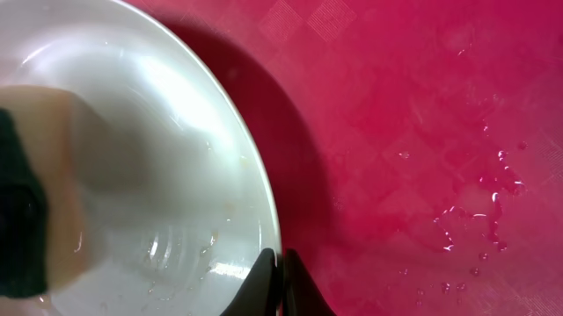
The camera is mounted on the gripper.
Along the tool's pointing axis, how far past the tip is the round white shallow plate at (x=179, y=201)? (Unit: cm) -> 3 centimetres more.
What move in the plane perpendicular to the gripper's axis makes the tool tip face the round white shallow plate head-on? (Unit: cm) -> Slide 4 centimetres left and 1 centimetre up.
